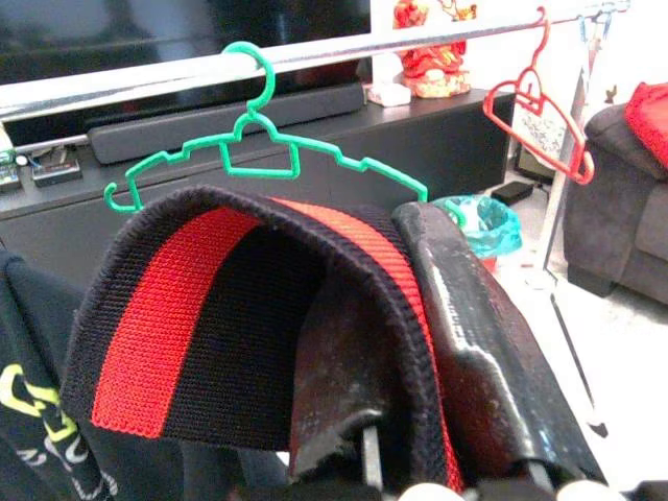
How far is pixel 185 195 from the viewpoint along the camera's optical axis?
6.2cm

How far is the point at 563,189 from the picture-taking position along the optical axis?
0.801 metres

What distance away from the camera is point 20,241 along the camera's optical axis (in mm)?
824

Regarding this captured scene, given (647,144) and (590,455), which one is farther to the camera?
(647,144)

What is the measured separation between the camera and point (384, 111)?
1.271m

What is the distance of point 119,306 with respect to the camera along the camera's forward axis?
7.4 centimetres

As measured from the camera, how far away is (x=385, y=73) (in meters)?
1.352

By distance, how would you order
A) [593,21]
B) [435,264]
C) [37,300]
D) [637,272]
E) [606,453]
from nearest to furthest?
[435,264], [37,300], [593,21], [606,453], [637,272]

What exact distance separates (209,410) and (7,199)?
3.258ft

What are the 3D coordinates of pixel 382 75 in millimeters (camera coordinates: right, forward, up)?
(151, 1358, 538)

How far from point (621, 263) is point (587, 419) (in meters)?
0.475

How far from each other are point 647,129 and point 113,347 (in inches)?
46.57

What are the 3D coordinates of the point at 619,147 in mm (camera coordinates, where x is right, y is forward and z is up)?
(707, 1053, 238)

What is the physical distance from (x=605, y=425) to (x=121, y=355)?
111.3cm

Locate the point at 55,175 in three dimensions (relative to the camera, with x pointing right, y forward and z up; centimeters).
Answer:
(-59.7, 89.9, 14.4)

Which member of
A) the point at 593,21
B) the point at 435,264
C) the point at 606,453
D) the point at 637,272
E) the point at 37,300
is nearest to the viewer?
the point at 435,264

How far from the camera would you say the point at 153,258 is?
0.072 m

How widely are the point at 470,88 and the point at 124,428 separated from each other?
1.592 m

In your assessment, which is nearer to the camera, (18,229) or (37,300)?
(37,300)

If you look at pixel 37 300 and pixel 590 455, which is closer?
pixel 590 455

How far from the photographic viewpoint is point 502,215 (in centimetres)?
124.1

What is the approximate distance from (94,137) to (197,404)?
1.032 metres

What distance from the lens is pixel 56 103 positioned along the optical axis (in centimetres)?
31.1
